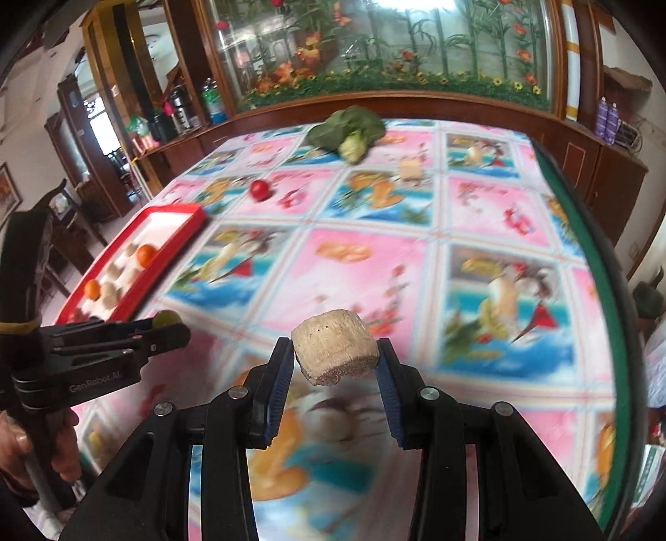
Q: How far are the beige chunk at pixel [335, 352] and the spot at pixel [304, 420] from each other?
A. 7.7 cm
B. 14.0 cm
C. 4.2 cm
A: A.
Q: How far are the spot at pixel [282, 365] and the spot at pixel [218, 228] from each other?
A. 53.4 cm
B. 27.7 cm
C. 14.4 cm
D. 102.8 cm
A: B.
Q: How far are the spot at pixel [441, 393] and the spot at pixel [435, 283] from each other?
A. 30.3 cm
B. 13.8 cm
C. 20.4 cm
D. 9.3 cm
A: B.
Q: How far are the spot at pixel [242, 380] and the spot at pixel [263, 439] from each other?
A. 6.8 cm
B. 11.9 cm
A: B.
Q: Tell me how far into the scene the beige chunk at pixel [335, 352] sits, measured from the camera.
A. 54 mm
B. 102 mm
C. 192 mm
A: B.
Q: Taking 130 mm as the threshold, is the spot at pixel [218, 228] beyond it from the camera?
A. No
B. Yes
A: B.
